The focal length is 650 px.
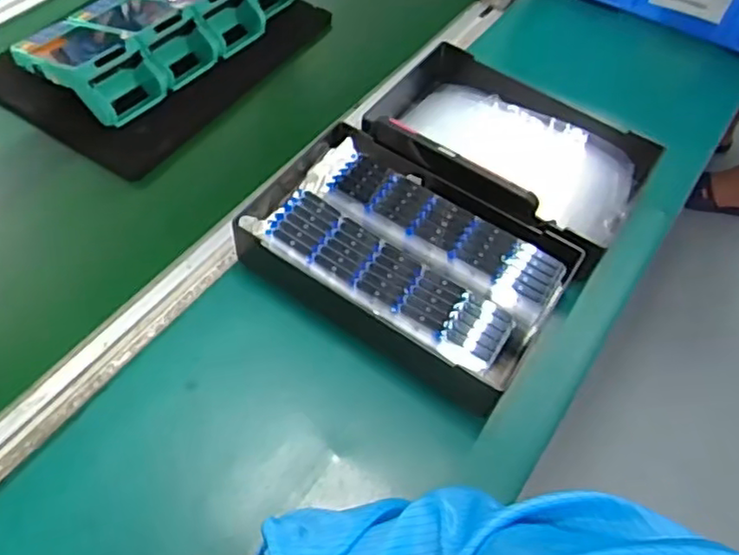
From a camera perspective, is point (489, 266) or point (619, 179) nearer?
point (489, 266)

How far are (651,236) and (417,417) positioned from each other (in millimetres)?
305

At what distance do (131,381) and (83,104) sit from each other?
308 mm

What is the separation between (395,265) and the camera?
1.702 feet

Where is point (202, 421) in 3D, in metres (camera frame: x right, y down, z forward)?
(-0.128, 0.110, 0.494)

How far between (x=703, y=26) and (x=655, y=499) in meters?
1.28

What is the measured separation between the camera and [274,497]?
18.73 inches

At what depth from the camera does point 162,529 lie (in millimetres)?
451

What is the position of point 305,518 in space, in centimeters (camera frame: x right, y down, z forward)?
(-4.2, 15.6, 42.4)

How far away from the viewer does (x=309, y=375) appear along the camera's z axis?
0.53 meters

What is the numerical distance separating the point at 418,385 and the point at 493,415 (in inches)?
2.45

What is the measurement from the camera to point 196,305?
0.55 metres

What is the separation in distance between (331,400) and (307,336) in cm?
5.8

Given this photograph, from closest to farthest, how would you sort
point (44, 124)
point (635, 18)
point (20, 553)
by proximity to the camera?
point (20, 553) → point (44, 124) → point (635, 18)

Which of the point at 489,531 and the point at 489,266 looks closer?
the point at 489,531

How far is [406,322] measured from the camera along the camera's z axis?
0.50m

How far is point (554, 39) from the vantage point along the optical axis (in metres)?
0.92

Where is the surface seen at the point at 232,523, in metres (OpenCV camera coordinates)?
(-0.098, 0.174, 0.463)

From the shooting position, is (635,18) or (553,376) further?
(635,18)

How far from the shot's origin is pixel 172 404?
0.49 metres

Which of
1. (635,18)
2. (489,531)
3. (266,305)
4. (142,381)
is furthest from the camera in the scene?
(635,18)

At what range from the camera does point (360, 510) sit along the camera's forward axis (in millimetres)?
430

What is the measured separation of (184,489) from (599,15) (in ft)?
2.60
